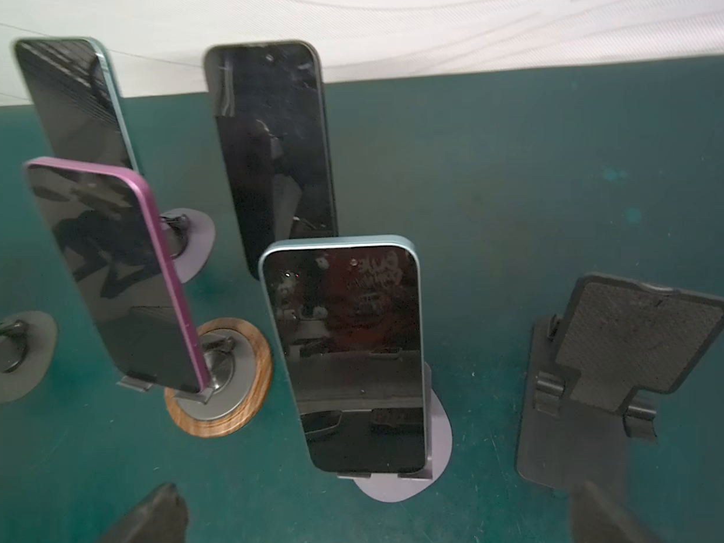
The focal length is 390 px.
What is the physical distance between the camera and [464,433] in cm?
28.8

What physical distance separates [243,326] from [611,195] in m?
0.34

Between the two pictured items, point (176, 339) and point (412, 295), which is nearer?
point (412, 295)

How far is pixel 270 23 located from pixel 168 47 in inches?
5.18

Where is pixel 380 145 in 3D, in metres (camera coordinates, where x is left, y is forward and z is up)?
(-0.021, 0.415, 0.122)

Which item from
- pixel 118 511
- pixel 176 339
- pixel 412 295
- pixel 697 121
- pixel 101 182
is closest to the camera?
pixel 412 295

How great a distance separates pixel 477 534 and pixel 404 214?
0.25 meters

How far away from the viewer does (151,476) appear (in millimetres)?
317

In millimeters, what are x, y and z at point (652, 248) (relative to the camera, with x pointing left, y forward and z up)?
(-240, 318, 17)

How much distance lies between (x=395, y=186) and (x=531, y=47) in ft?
0.68

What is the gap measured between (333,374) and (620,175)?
0.32 meters

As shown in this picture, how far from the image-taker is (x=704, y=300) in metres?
0.18

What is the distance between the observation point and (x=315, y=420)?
21.9cm

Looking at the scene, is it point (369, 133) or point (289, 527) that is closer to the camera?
point (289, 527)

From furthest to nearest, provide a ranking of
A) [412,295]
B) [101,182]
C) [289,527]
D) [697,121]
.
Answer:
1. [697,121]
2. [289,527]
3. [101,182]
4. [412,295]

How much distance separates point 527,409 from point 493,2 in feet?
1.21

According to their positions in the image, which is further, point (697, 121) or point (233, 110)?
point (697, 121)

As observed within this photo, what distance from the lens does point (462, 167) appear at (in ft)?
1.26

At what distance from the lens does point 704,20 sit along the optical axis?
1.254 feet

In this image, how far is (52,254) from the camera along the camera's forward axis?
43.5cm

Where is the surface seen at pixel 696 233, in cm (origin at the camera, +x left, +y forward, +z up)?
(-27.6, 31.7, 2.9)

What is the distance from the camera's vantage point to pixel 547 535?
0.25 metres

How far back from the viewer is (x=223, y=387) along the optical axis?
12.83 inches
